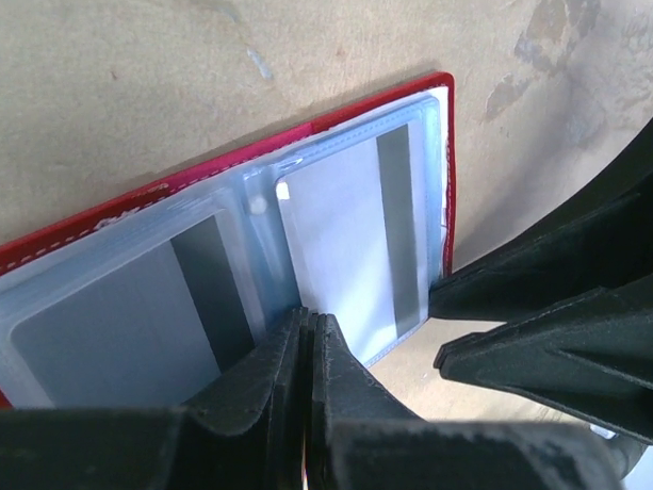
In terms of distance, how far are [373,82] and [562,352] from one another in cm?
10.7

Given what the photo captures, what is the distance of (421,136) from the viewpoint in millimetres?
154

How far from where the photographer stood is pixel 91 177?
0.102 m

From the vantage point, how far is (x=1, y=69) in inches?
3.39

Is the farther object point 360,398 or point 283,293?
point 283,293

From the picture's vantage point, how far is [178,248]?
0.115m

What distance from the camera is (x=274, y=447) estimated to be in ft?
0.226

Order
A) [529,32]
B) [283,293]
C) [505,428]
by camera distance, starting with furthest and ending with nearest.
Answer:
[529,32], [283,293], [505,428]

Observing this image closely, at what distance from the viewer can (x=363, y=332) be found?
0.170 metres

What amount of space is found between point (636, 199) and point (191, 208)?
14.9cm

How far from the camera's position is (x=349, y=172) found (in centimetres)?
14.1

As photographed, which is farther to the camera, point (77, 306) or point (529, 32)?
point (529, 32)

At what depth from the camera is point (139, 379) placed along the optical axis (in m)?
0.118

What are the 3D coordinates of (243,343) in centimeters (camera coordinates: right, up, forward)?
(-2.5, -2.9, 13.6)

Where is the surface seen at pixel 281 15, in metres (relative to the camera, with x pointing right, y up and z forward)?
(-0.011, 0.059, 0.117)

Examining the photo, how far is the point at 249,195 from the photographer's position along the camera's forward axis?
4.87 inches

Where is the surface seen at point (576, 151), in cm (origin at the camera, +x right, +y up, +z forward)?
(13.8, 5.1, 24.8)

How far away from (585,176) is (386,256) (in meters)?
0.173

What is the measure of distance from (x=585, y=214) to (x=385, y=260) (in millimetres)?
75

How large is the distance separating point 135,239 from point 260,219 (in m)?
0.033

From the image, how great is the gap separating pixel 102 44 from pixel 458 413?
0.828ft

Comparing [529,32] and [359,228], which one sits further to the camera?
[529,32]

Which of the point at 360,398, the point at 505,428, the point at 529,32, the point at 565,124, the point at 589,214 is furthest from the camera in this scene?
the point at 565,124
